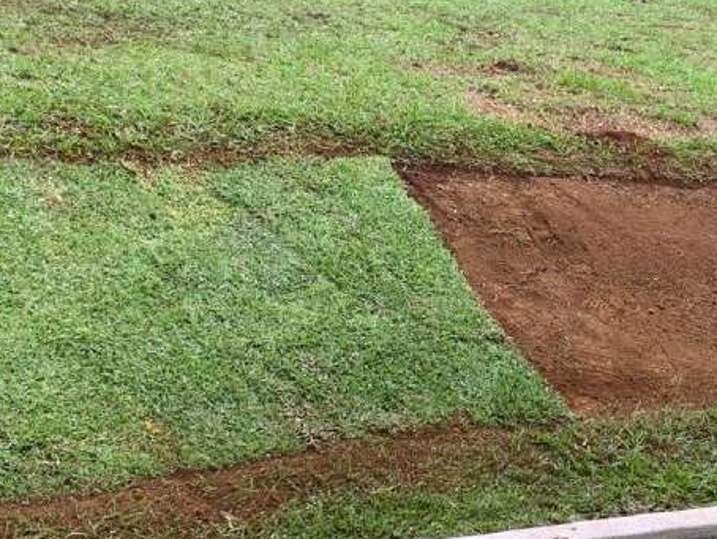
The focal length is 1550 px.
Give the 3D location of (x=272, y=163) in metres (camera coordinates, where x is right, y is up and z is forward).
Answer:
(-0.43, 0.53, 7.73)

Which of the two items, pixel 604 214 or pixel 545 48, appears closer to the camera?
pixel 604 214

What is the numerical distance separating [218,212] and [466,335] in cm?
132

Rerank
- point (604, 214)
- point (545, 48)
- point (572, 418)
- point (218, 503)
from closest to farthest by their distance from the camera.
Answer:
point (218, 503) → point (572, 418) → point (604, 214) → point (545, 48)

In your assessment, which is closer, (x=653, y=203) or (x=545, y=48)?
(x=653, y=203)

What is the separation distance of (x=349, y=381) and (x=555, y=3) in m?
7.65

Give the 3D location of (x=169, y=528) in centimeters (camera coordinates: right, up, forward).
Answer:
(-63, -87, 518)

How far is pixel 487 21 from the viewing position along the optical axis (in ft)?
38.9

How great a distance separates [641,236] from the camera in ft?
25.5

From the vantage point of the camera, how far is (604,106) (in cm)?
932

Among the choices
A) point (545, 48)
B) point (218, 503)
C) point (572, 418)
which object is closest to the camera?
point (218, 503)

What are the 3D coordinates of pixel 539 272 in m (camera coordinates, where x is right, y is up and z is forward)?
(0.86, -0.02, 7.34)

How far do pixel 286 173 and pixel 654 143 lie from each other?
228 cm

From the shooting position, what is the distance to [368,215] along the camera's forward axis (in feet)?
24.3

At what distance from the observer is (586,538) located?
5.21 meters

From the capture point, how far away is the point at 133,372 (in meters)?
5.93

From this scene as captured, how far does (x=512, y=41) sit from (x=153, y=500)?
647 centimetres

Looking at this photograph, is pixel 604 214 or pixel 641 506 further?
pixel 604 214

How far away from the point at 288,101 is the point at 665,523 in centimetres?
389

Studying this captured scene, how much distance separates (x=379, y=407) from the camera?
6.14 meters

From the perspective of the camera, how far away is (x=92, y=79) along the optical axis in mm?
8445

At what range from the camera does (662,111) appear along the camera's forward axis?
9.33 m

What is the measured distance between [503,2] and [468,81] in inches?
142
